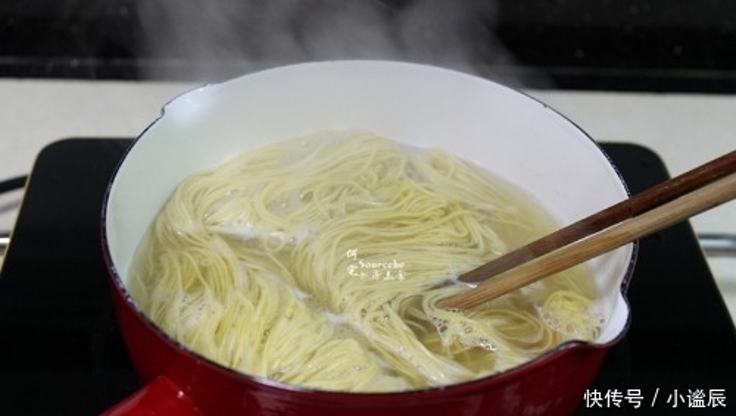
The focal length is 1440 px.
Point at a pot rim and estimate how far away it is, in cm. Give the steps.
Position in the image: (401, 396)
Edge pixels: (105, 250), (630, 321)
Span in pixels = √((630 - 105)² + (321 - 250)²) = 530 px
True span ≈ 18.5 cm
Depth = focal length × true span / span in pixels = 1440 × 18.5 / 530 = 50.3 cm
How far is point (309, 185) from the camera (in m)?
0.68
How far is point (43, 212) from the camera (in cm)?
67.2
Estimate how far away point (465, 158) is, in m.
0.70
